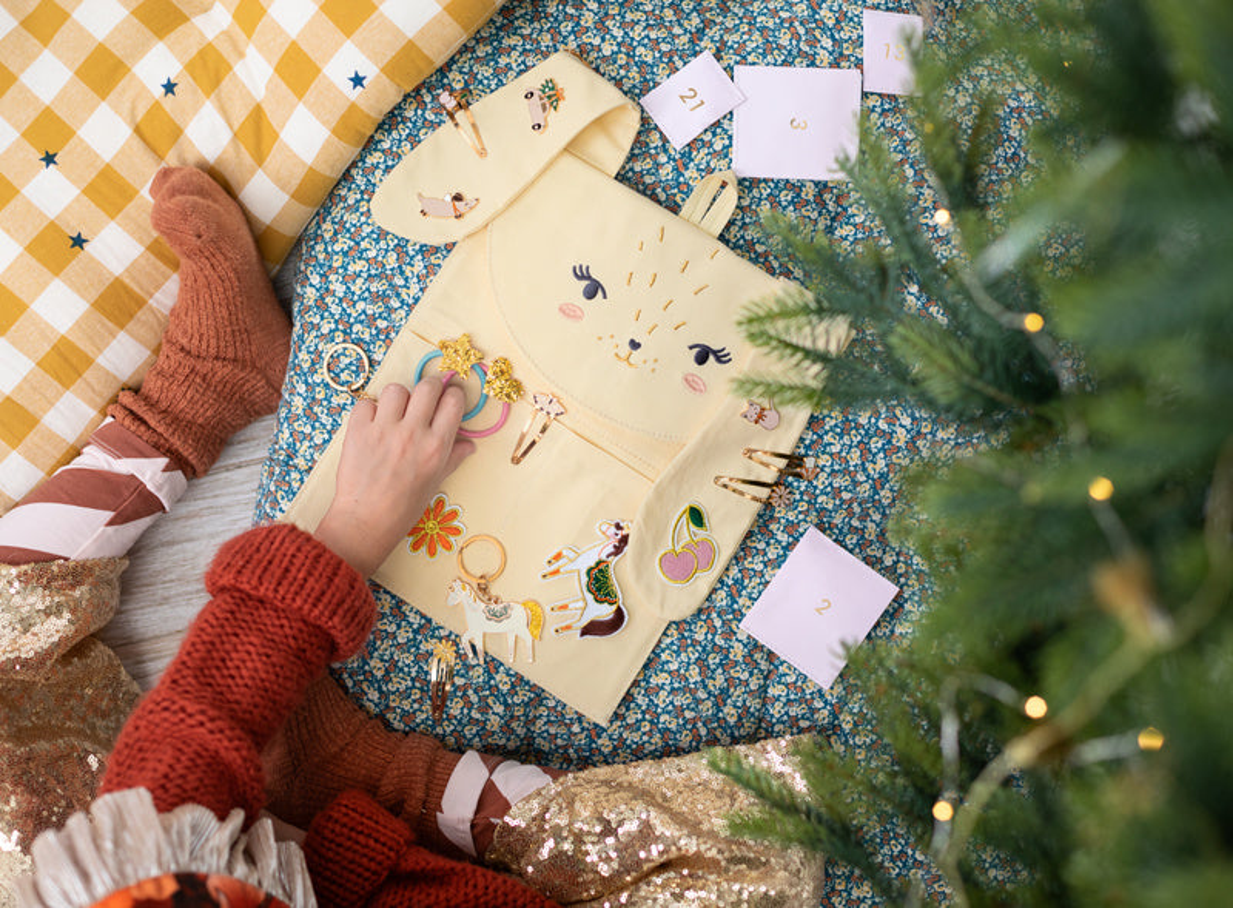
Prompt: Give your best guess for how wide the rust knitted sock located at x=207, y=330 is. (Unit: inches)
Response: About 3.2 inches.

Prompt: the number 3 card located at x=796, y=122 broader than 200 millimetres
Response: No.

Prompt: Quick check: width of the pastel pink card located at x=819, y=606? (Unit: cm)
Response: Around 8.0 centimetres, I'd say.

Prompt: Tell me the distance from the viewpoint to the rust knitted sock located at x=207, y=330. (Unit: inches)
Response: Around 26.9 inches.

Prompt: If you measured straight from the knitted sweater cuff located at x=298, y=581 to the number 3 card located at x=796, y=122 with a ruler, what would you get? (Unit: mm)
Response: Just about 424 millimetres.

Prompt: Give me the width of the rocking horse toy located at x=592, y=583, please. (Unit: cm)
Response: I'd estimate 5.2 centimetres.

